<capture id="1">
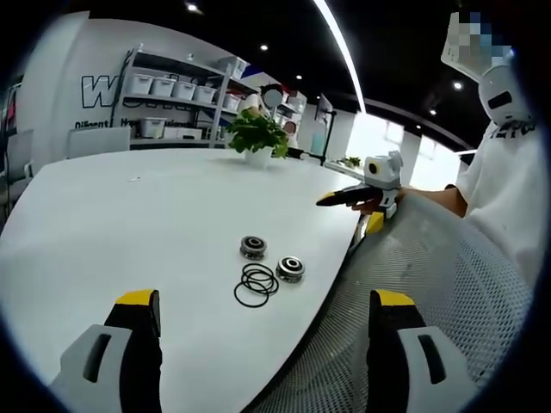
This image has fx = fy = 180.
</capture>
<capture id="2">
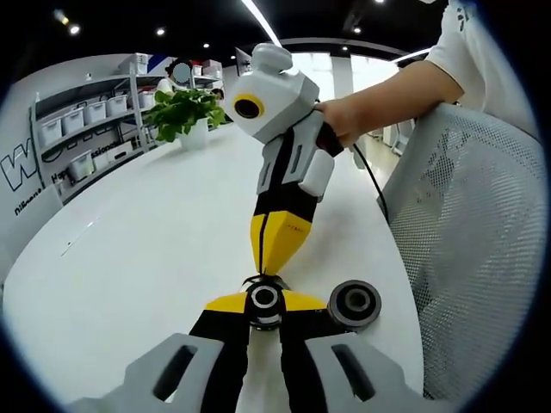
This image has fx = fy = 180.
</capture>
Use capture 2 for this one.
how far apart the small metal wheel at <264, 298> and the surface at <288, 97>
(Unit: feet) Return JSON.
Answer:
{"answer_ft": 0.5}
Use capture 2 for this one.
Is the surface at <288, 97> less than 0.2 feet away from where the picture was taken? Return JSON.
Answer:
{"answer": false}
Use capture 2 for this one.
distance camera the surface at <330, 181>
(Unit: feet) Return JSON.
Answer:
{"answer_ft": 1.0}
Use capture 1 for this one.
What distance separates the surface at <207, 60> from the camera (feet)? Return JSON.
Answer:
{"answer_ft": 7.0}
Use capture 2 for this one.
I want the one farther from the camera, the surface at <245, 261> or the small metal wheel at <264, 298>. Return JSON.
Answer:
{"answer": "surface at <245, 261>"}
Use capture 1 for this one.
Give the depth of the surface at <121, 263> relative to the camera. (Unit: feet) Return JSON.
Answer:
{"answer_ft": 0.6}
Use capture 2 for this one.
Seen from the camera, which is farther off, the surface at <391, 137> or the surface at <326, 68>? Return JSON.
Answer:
{"answer": "surface at <326, 68>"}
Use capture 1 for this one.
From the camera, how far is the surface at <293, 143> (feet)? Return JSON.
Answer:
{"answer_ft": 7.0}
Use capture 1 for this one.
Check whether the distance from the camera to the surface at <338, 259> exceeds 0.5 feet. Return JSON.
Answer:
{"answer": true}
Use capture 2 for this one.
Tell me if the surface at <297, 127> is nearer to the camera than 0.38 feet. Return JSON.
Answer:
{"answer": false}
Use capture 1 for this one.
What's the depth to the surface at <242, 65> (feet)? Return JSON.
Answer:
{"answer_ft": 7.6}
